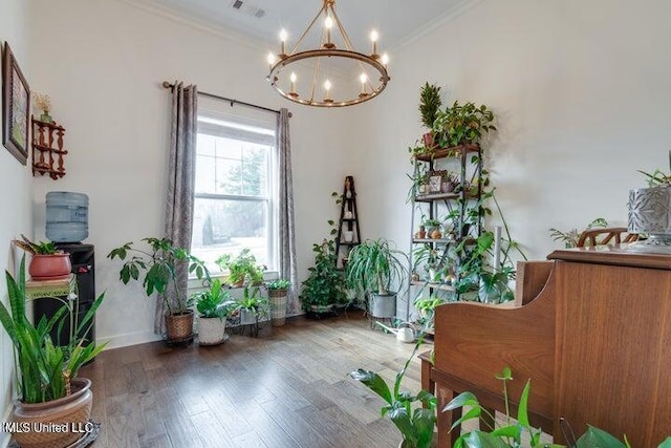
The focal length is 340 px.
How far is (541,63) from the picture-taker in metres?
2.83

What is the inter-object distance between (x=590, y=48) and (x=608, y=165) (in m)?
0.90

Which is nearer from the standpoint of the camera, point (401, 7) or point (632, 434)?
point (632, 434)

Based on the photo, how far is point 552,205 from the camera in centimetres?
276

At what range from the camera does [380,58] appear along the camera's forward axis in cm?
219

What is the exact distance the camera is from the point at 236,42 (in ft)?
12.6

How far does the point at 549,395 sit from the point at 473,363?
228 mm

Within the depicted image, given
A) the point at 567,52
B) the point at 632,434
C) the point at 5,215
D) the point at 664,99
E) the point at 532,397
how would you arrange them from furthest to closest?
the point at 567,52
the point at 664,99
the point at 5,215
the point at 532,397
the point at 632,434

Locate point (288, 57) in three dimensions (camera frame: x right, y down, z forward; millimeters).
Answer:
(-283, -1011, 2047)

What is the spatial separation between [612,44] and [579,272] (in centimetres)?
260

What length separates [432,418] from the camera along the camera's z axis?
1.14 m

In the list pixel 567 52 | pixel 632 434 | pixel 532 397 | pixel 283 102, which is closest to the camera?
pixel 632 434

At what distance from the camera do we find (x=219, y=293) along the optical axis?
11.1ft

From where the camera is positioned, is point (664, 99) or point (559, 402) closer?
point (559, 402)

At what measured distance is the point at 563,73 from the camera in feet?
8.84

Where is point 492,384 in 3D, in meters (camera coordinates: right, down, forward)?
(0.49, 0.50, 1.05)

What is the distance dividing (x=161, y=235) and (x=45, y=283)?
53.7 inches

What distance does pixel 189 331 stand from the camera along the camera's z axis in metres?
3.24

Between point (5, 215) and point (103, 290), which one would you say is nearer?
point (5, 215)

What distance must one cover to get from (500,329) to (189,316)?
9.81ft

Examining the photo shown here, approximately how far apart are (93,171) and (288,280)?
7.32ft

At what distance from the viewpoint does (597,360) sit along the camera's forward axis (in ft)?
2.53

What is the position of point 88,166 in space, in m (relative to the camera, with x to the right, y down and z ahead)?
(-2.23, -0.52, 3.05)
